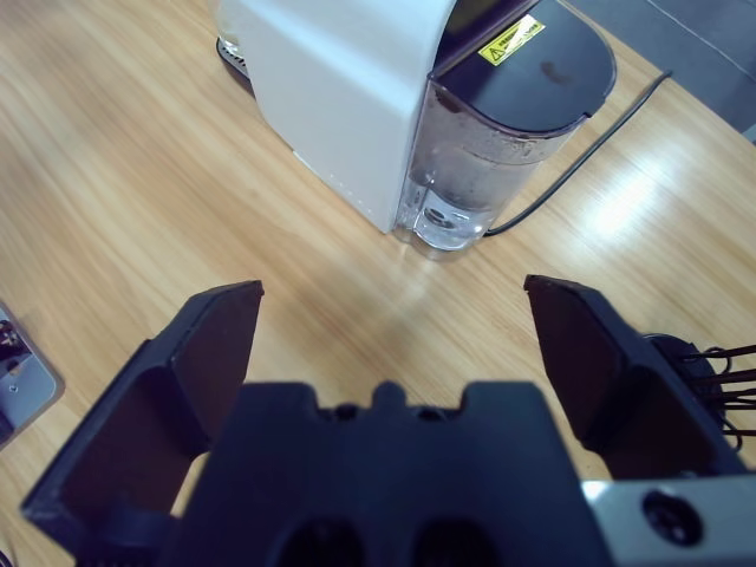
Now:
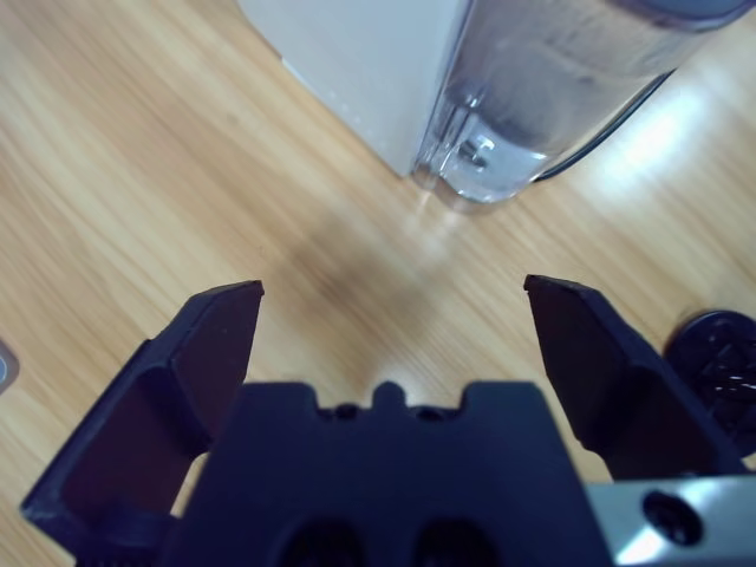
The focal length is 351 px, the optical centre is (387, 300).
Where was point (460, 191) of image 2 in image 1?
[430, 243]
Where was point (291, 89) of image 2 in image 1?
[300, 172]
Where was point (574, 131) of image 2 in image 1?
[499, 199]
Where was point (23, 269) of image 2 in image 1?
[78, 309]
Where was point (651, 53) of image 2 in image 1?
[526, 152]
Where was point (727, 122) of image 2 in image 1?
[646, 186]
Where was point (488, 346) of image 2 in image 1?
[460, 368]
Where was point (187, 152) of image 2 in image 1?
[218, 219]
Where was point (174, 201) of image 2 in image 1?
[206, 255]
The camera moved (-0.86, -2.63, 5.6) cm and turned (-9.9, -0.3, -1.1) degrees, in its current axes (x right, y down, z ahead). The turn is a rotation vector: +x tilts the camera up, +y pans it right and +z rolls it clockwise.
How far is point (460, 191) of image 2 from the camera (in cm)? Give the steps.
In image 1: (430, 243)
Lens distortion: small
Corrected for the turn = (430, 243) rotated by (9.9, 0.3, 1.1) degrees = (436, 179)
Disparity in x = 436 − 460 = -24 px
Pixels from centre = 436 − 387 = 49 px
Depth = (focal length × move right − pixels from centre × move ahead) / disparity = (351 × (-0.86) − 49 × 5.6) / (-24) = (-301.86 − 274.4) / (-24) = -576.26 / (-24) = 24.0 cm
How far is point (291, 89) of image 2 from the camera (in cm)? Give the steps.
In image 1: (300, 172)
Lens distortion: small
Corrected for the turn = (300, 172) rotated by (9.9, 0.3, 1.1) degrees = (298, 96)
Disparity in x = 298 − 291 = 7 px, too small to triangulate
Depth ≈ 25.8 cm
